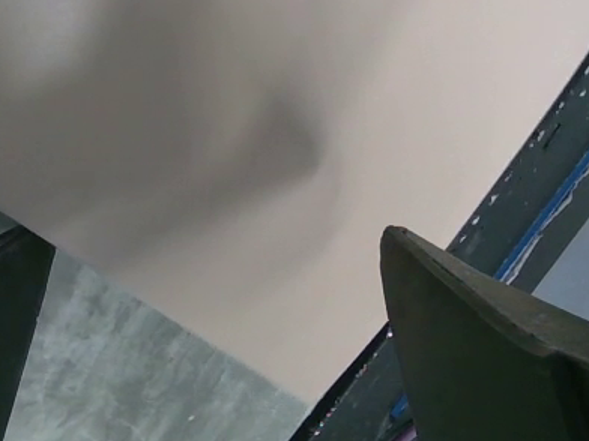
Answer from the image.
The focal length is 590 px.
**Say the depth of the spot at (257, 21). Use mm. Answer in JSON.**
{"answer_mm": 156}

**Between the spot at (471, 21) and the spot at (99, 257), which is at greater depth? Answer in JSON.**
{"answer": "spot at (471, 21)"}

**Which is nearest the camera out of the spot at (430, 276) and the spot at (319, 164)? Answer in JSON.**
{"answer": "spot at (430, 276)"}

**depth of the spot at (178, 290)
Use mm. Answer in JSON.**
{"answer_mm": 196}

